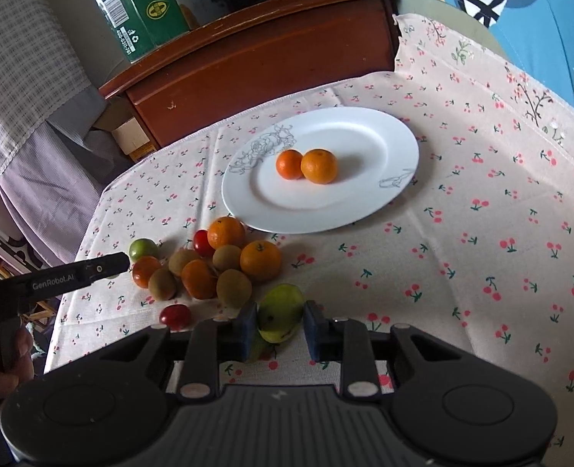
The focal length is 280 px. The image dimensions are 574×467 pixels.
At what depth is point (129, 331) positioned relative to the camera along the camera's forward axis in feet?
0.75

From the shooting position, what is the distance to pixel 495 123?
228mm

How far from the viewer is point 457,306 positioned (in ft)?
0.51

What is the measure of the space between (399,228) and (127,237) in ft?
1.05

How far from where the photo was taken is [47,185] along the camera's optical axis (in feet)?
1.59

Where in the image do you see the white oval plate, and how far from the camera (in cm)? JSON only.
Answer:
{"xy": [359, 212], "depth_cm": 21.8}

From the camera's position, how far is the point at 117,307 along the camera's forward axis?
0.835 ft

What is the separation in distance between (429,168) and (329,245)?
5.07 inches

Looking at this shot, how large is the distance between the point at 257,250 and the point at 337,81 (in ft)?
1.12

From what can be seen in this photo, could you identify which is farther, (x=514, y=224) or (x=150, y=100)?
(x=150, y=100)

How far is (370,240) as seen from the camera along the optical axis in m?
0.21

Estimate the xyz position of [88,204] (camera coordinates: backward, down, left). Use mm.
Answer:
(-560, -71, 473)

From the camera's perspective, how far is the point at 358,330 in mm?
88

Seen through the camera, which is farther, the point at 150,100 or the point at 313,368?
the point at 150,100

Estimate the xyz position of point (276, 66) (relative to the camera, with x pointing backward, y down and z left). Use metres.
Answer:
(-0.386, -0.257, 0.015)

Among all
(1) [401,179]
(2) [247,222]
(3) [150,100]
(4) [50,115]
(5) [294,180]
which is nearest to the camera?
(1) [401,179]

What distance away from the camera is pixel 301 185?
0.28 metres

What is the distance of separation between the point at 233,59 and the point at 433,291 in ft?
1.32
